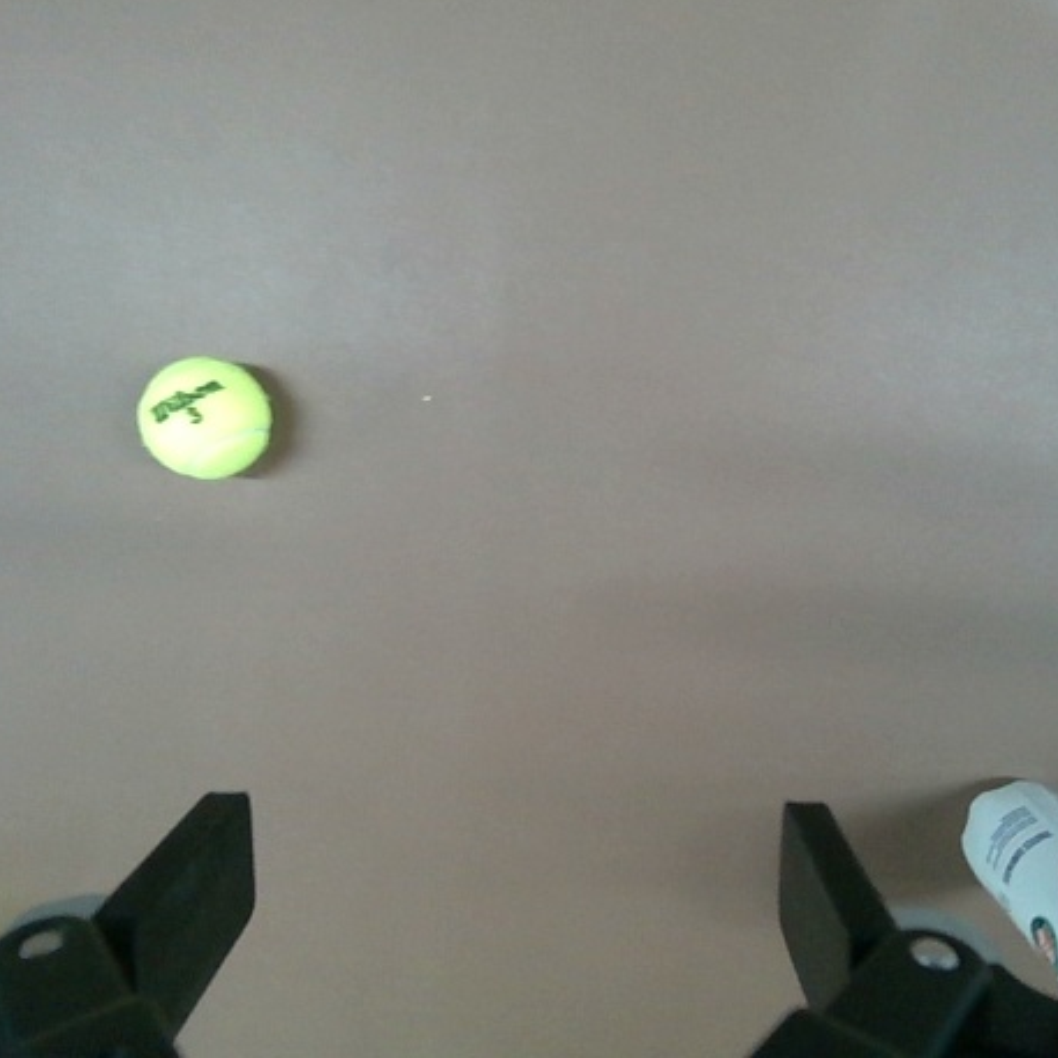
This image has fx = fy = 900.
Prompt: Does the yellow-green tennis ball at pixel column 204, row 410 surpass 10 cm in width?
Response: no

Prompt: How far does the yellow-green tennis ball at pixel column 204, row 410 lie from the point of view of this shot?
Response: about 481 mm

